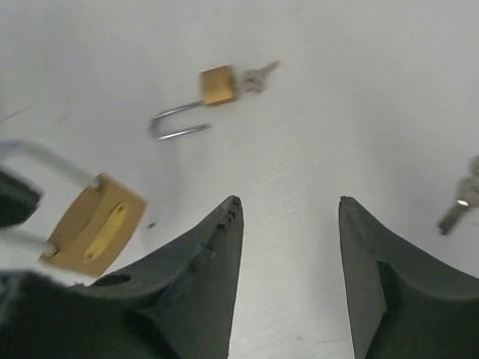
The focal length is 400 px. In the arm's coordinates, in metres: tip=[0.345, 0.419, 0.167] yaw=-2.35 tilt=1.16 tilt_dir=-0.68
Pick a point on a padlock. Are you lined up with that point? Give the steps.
Padlock: pixel (92, 232)
Spot straight below the gripper: (336, 234)
Offset right in the image ≈ -0.129 m
Offset up in the image ≈ -0.005 m
Image right, in the arm's axes = (cos(yaw), sin(yaw)) = (cos(-2.35), sin(-2.35)) = (-0.703, -0.711)
Image up, in the arm's axes = (-sin(yaw), cos(yaw)) = (0.711, -0.703)
Move = offset right × image right + offset up × image up = -0.129 × (-0.703, -0.711) + (-0.005) × (0.711, -0.703) = (0.087, 0.095) m
Target = tip + move = (0.345, 0.419) + (0.087, 0.095) = (0.432, 0.514) m
Distance to move = √(0.087² + 0.095²) = 0.129 m
Lined up (within 0.02 m)? 0.129 ≥ 0.02, so no
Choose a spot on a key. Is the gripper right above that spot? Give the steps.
Key: pixel (472, 195)
Spot straight below the gripper: (336, 234)
Offset right in the image ≈ 0.095 m
Offset up in the image ≈ 0.025 m
Image right, in the arm's axes = (cos(yaw), sin(yaw)) = (cos(-2.35), sin(-2.35)) = (-0.703, -0.711)
Image up, in the arm's axes = (-sin(yaw), cos(yaw)) = (0.711, -0.703)
Move = offset right × image right + offset up × image up = 0.095 × (-0.703, -0.711) + 0.025 × (0.711, -0.703) = (-0.049, -0.085) m
Target = tip + move = (0.345, 0.419) + (-0.049, -0.085) = (0.296, 0.334) m
Distance to move = √((-0.049)² + (-0.085)²) = 0.098 m
Lined up (within 0.02 m)? 0.098 ≥ 0.02, so no
